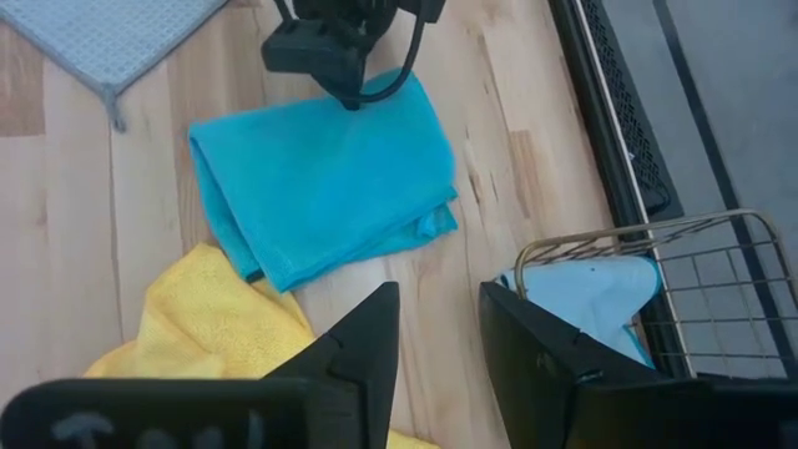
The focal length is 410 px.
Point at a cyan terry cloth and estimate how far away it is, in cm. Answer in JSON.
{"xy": [326, 178], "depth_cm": 33.2}
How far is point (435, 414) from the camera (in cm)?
32.9
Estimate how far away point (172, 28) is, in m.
0.344
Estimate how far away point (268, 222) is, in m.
0.309
